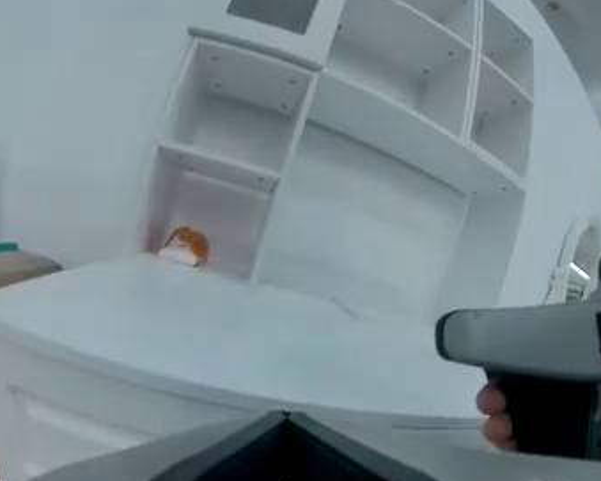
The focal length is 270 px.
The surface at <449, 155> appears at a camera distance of 71.1 centimeters.
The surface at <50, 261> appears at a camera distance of 57.4 centimeters.
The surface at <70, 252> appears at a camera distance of 63.0 centimeters.
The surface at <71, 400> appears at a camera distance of 15.4 centimeters.
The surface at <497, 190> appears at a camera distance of 78.7 centimeters.
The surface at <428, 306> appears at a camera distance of 90.1 centimeters.
